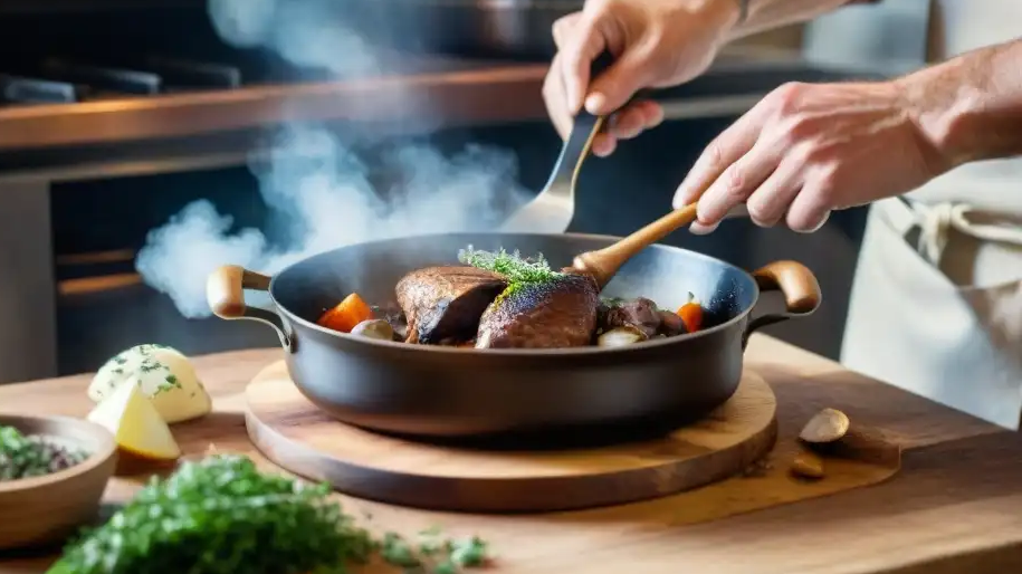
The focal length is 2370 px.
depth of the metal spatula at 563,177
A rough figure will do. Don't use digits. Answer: one hundred seventy-three centimetres
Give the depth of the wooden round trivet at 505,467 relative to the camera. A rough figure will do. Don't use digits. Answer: one hundred forty-one centimetres
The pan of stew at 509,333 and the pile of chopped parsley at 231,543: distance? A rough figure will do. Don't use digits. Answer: twenty-six centimetres
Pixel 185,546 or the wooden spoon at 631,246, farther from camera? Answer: the wooden spoon at 631,246
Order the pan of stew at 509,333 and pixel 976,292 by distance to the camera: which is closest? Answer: the pan of stew at 509,333
